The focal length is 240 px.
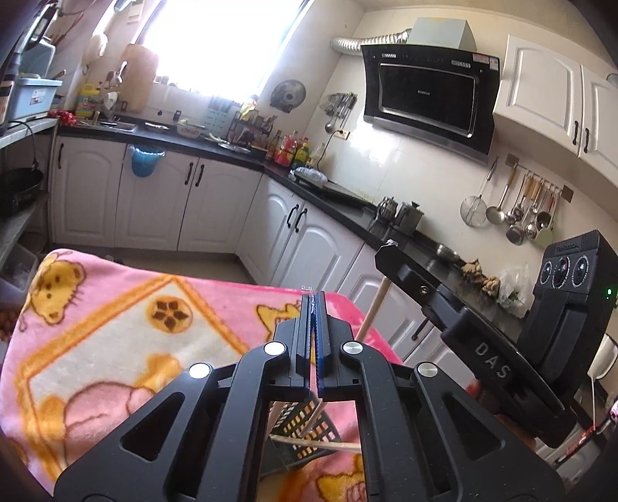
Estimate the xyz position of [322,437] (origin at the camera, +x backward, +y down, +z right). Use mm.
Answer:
(-188, 199, 15)

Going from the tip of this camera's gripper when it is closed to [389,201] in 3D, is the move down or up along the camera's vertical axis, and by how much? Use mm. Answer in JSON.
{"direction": "up", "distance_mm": 274}

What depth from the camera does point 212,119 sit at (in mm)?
1469

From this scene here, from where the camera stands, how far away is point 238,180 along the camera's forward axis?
1.32 meters

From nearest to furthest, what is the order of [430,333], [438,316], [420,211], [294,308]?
[438,316], [294,308], [430,333], [420,211]

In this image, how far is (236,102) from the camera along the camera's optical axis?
1.51 meters

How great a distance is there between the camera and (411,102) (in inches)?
44.18

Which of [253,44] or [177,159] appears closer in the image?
[177,159]

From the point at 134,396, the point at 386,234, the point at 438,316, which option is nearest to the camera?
the point at 438,316

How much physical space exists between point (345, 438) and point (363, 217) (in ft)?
3.11

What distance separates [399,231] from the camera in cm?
115.6

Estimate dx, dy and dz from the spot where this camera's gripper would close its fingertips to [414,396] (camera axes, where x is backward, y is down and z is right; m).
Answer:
(0.069, 0.015, 0.035)

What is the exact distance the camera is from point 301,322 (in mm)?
101

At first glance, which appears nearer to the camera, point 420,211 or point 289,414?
point 289,414

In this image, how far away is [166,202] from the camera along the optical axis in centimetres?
111.3

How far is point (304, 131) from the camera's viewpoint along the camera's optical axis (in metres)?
1.95

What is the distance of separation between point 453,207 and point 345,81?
141.4 cm

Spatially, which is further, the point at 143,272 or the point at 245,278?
the point at 245,278

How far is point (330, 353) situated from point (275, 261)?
1.21 meters

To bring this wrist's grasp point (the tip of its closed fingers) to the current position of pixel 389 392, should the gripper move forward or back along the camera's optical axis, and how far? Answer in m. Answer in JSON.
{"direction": "back", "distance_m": 0.074}

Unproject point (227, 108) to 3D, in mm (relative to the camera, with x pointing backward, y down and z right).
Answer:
(-1490, -1029, -606)

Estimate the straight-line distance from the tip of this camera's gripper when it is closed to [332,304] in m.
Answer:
0.53

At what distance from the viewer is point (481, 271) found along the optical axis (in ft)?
2.84

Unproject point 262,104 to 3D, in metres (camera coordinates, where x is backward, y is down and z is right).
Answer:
(-1.618, -1.122, -0.363)

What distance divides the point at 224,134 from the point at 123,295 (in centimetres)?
157.6

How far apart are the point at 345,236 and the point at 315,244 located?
0.17 m

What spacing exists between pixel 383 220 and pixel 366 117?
77.9 centimetres
